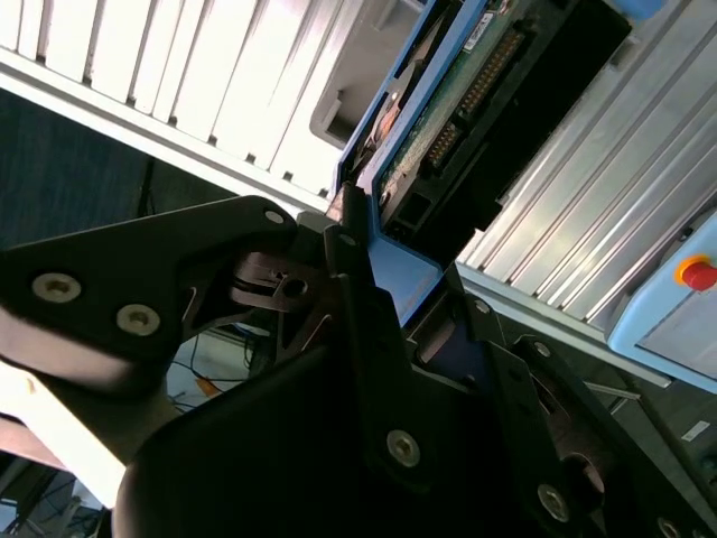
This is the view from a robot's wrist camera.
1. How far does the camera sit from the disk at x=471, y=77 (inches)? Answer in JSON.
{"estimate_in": 4.8}
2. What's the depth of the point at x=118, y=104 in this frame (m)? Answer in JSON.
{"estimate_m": 0.410}
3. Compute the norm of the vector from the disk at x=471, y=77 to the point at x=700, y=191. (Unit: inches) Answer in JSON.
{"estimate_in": 18.5}
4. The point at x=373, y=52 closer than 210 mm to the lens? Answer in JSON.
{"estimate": false}
